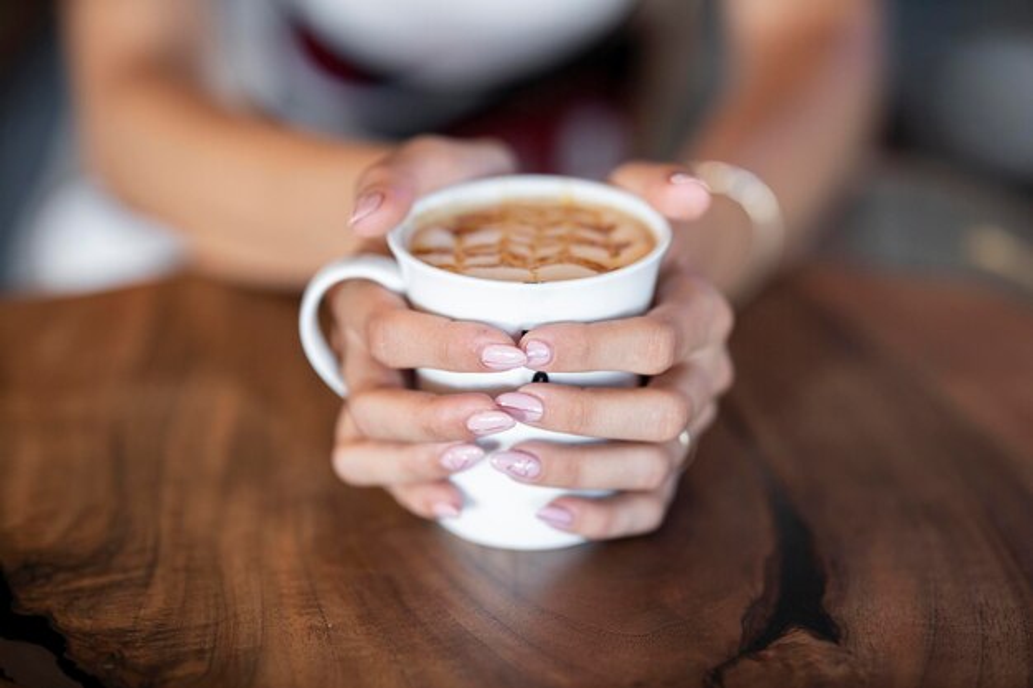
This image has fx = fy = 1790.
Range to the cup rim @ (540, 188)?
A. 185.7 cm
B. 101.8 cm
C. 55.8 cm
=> C.
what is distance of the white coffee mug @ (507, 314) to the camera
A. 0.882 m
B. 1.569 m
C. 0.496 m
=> C.
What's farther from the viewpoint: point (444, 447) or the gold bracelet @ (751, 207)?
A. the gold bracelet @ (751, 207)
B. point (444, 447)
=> A.
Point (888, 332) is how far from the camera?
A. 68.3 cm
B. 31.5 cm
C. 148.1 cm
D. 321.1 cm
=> A.
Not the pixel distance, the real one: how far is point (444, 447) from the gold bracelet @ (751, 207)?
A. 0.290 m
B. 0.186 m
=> A.
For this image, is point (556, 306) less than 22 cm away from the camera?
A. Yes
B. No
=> B.
